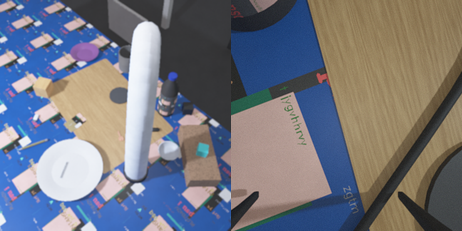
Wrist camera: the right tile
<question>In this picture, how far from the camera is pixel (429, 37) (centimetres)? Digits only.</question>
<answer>11.2</answer>
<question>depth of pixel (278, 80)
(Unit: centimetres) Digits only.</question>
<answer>10.5</answer>
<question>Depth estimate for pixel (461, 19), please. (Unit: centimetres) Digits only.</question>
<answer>11.4</answer>
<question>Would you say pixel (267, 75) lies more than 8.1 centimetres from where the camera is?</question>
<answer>Yes</answer>
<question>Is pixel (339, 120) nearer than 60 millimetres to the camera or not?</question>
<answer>No</answer>
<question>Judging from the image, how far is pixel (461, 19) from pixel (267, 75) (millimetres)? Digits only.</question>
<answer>123</answer>
